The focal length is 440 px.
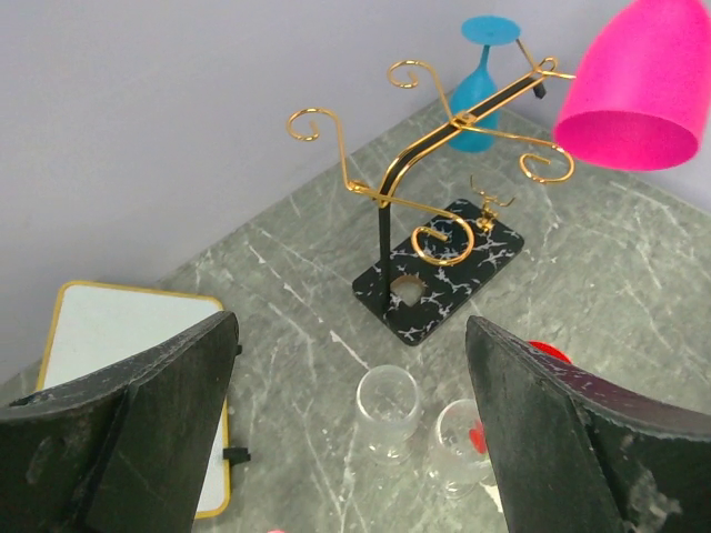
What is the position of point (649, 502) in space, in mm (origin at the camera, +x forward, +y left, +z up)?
(61, -42, -33)

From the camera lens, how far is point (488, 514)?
0.501 meters

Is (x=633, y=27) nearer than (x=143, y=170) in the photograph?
Yes

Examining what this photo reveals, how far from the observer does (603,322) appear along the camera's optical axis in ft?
2.052

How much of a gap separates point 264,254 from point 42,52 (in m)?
0.397

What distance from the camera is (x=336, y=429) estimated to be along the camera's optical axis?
56.9 cm

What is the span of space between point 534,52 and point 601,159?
660 millimetres

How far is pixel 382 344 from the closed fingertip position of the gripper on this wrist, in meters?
0.493

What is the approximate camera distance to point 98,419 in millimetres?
70

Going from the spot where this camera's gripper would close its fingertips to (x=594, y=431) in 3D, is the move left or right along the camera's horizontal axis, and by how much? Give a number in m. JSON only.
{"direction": "right", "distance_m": 0.039}

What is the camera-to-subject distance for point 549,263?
0.690m

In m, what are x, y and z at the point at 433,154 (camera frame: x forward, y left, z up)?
(0.851, -0.155, 0.224)

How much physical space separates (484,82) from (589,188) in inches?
12.44

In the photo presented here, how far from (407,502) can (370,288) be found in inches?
11.59

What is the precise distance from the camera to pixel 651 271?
66.8 cm

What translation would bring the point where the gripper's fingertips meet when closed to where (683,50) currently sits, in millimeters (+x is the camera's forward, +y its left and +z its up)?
(94, -185, 143)

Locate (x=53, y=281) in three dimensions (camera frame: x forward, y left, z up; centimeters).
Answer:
(60.3, 42.1, -1.7)

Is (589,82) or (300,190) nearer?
(589,82)

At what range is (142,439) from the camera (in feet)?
0.278

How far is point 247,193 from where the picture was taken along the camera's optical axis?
74.7 cm

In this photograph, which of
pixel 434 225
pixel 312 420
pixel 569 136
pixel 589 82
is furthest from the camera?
pixel 434 225

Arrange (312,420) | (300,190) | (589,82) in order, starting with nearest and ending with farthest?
1. (589,82)
2. (312,420)
3. (300,190)

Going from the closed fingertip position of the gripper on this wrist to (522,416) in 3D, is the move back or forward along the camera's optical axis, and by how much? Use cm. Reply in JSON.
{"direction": "back", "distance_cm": 4.8}

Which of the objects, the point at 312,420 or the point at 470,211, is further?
the point at 470,211

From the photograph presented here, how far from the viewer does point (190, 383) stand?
0.109 metres

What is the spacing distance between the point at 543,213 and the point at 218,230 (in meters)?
0.564

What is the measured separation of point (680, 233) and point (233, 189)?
29.03 inches
